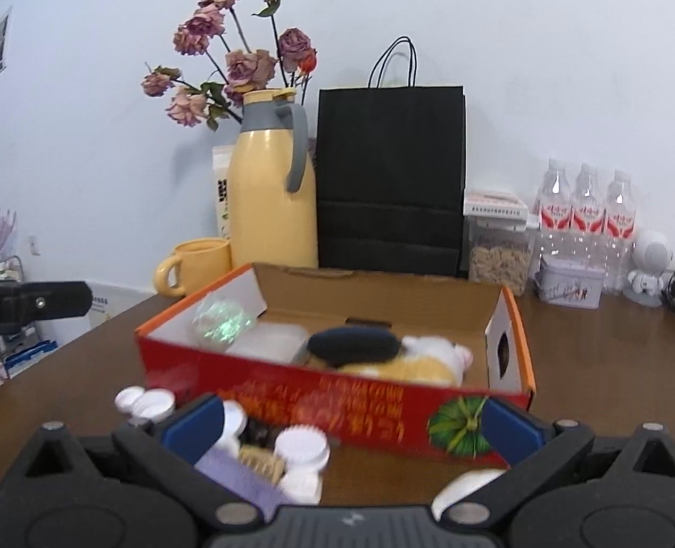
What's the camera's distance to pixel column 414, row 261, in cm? 64.9 centimetres
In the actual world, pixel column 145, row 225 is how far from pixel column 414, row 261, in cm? 77.0 centimetres
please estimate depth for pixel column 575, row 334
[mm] 456 millimetres
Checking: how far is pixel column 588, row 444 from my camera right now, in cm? 7.0 centimetres
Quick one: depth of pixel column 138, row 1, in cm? 83.0 centimetres
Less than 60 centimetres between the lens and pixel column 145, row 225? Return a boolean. False
